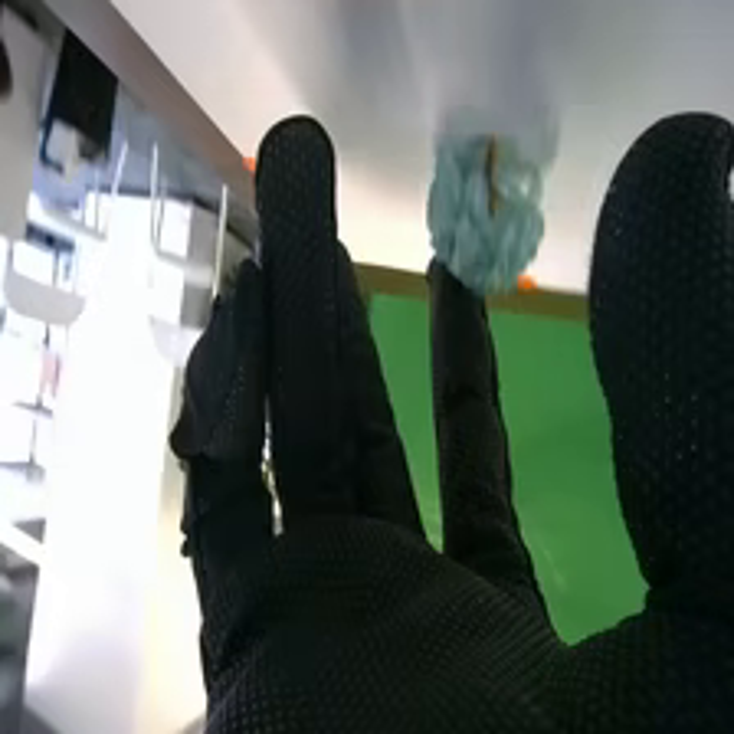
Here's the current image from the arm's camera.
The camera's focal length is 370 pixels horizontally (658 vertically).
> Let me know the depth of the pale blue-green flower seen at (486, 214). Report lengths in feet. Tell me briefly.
Estimated at 0.4 feet.
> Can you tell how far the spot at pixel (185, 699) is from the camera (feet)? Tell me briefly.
Roughly 8.4 feet.
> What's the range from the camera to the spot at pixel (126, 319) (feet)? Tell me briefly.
Depth: 8.2 feet.
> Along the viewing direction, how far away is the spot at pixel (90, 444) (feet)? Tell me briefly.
Roughly 8.2 feet.
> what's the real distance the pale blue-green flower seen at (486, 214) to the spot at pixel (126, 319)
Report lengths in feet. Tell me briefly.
About 9.5 feet apart.
